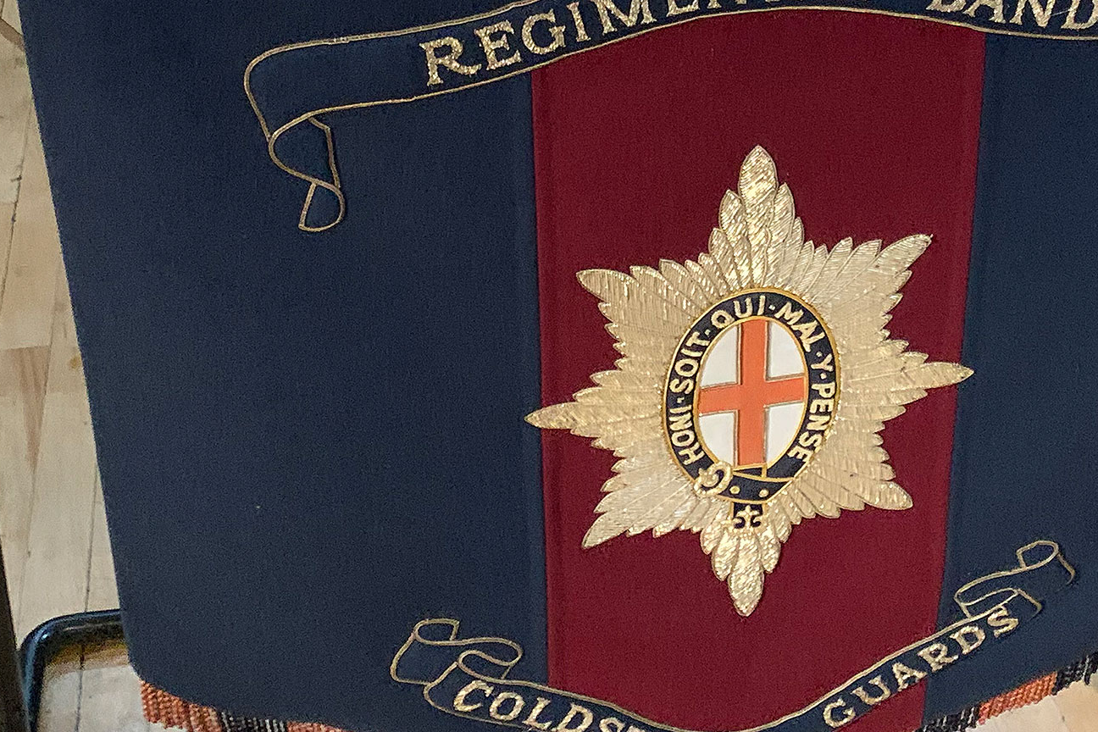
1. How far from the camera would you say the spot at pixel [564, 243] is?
Looks like 148.5 cm.
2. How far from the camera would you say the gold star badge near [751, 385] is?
Looks like 155.2 cm.
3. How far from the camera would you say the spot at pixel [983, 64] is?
Looks like 147.4 cm.
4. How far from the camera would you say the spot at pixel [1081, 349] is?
Looks like 158.3 cm.
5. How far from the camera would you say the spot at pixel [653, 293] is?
Looks like 151.3 cm.
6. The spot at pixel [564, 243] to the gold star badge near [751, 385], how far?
Just about 14.7 cm.
